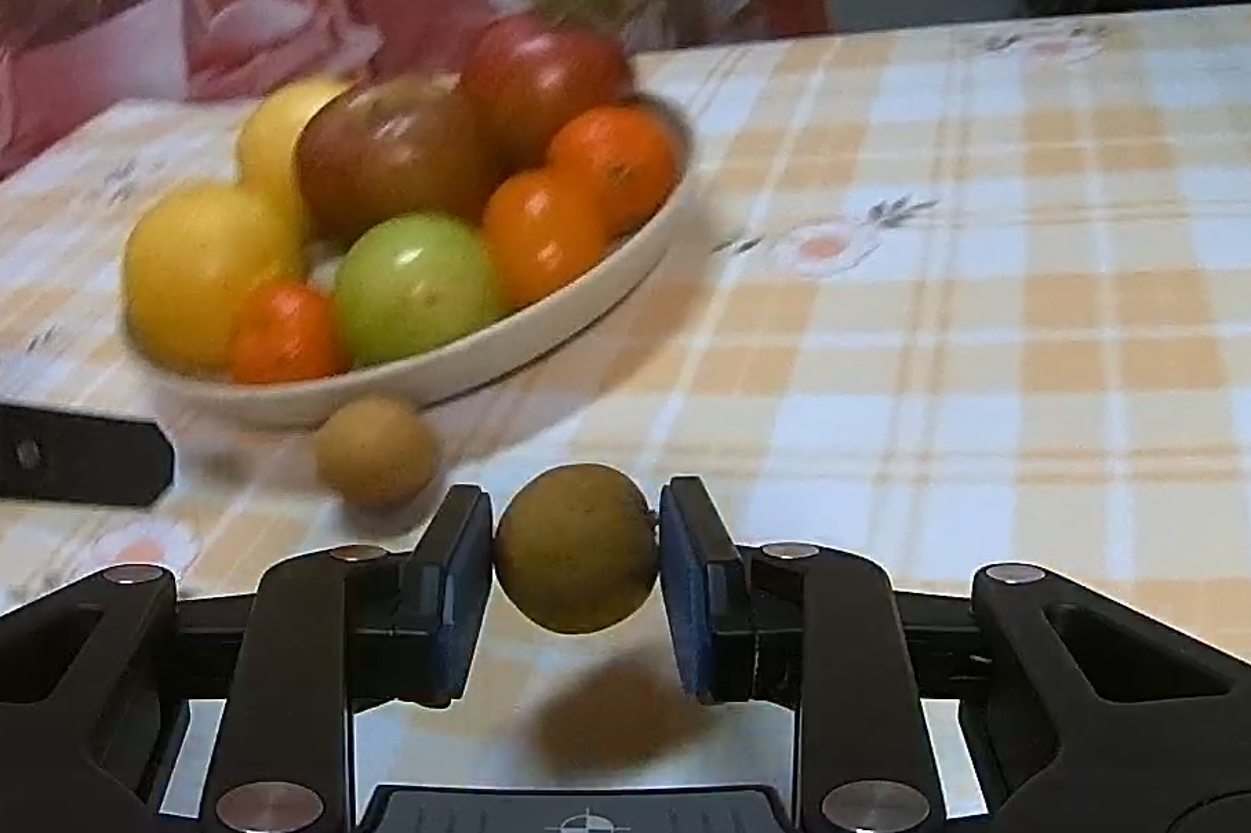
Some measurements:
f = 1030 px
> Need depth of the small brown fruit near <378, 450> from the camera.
230 mm
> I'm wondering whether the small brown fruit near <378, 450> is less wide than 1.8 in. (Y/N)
Y
